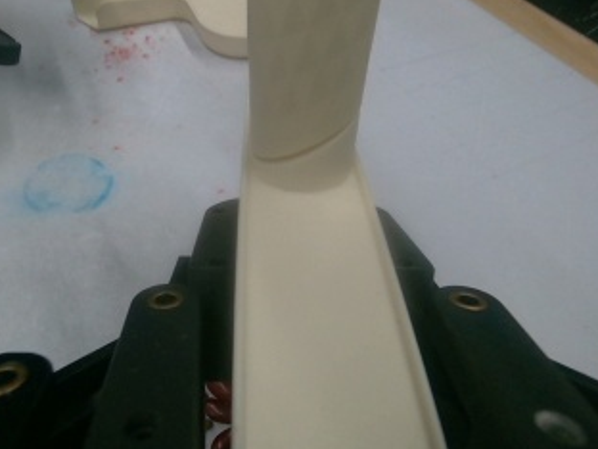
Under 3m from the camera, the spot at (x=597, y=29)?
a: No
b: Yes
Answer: b
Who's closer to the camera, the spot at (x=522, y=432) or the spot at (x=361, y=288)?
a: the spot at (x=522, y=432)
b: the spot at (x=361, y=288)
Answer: a
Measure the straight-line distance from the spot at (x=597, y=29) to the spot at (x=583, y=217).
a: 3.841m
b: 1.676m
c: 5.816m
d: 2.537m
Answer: b
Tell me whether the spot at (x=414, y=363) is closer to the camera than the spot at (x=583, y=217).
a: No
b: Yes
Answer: b
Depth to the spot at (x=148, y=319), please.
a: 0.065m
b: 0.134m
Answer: a
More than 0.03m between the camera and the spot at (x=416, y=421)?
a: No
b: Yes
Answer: b
